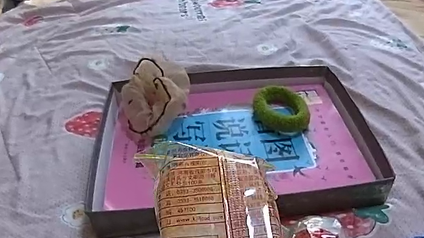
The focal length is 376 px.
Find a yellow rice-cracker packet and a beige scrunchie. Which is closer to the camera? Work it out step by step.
Yellow rice-cracker packet: pixel (217, 200), depth ≈ 12.1 cm
Beige scrunchie: pixel (152, 99), depth ≈ 43.8 cm
Comparison: 12.1 < 43.8
Closer to the camera: yellow rice-cracker packet
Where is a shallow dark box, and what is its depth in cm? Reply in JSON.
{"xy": [364, 139], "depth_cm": 41.5}
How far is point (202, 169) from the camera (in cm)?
12.8
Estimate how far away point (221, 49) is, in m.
0.585
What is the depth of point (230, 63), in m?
0.557
